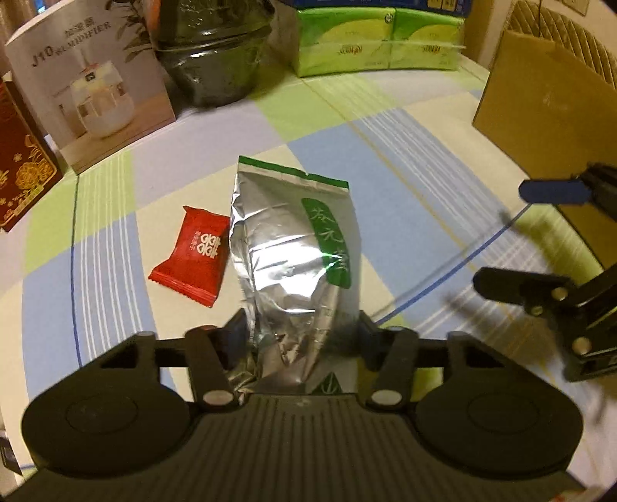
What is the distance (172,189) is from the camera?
22.2 cm

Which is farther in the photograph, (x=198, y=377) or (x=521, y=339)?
(x=521, y=339)

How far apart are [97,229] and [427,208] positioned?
27.4 centimetres

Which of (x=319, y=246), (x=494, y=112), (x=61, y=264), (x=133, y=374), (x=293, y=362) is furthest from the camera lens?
(x=494, y=112)

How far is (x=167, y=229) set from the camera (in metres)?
0.202

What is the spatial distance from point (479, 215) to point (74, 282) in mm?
336

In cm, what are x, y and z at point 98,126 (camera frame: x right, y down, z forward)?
(-20.6, -12.0, 21.7)

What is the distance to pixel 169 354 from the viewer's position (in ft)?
0.281

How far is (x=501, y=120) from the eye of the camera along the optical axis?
23.1cm

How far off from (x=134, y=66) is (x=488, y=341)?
0.367 m

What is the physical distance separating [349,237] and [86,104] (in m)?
0.268

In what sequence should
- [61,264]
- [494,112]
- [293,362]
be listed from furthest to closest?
[494,112] > [61,264] > [293,362]

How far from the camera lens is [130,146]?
0.255m

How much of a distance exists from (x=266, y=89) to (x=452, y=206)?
0.780ft

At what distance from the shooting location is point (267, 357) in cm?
12.0

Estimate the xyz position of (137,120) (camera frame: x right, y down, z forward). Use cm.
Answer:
(-17.1, -13.0, 24.2)

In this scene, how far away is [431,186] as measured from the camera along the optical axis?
221 mm

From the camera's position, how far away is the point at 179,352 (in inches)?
3.43

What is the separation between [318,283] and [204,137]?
0.669ft

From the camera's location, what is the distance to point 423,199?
0.214 m

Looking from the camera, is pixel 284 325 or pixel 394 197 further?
pixel 394 197

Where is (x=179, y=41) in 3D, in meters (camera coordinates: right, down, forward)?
(-0.114, -0.189, 0.199)

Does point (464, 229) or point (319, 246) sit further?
point (464, 229)
